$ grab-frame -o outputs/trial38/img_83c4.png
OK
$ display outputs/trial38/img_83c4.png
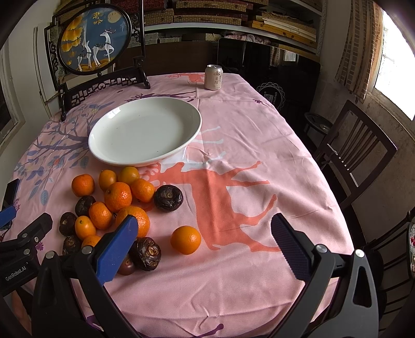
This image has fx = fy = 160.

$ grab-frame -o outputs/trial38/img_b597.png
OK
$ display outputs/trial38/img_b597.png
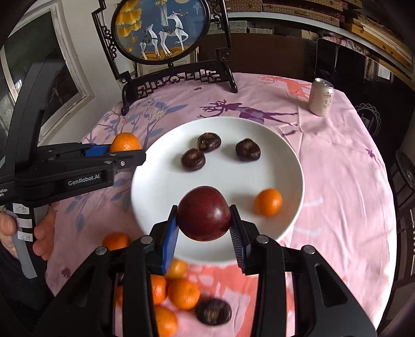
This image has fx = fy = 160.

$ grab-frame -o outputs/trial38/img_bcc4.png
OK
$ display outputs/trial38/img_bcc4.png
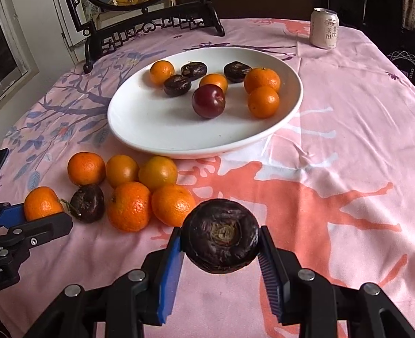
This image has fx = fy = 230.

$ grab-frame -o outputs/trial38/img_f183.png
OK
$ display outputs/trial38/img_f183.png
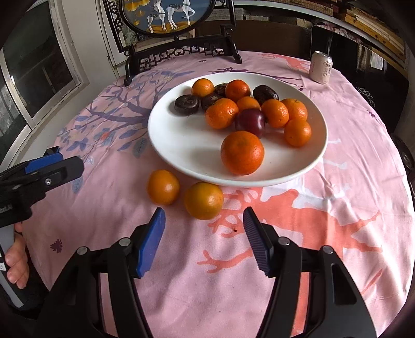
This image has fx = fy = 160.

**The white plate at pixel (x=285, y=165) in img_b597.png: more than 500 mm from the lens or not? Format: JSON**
{"answer": false}

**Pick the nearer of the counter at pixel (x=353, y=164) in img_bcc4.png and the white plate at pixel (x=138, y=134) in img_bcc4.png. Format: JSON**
{"answer": "counter"}

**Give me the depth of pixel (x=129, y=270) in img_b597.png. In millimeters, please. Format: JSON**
{"answer_mm": 50}

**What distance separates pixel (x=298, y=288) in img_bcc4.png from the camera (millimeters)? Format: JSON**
{"answer_mm": 67}

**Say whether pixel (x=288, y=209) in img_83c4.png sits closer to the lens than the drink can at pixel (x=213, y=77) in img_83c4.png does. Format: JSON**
{"answer": true}

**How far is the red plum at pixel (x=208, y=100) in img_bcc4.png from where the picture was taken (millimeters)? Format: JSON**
{"answer_mm": 243}

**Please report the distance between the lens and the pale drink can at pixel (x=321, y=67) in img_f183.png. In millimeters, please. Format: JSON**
{"answer_mm": 271}

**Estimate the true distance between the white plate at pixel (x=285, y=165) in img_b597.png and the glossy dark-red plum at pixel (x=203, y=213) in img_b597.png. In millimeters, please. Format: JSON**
{"answer_mm": 178}

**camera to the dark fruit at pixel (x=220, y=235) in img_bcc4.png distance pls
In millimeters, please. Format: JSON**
{"answer_mm": 106}

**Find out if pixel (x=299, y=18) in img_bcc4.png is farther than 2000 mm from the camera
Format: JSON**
{"answer": false}

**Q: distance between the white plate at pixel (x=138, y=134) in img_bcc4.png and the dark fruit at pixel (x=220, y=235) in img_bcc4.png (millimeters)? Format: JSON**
{"answer_mm": 194}

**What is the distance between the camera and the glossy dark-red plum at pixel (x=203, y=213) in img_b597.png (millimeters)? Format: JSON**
{"answer_mm": 96}

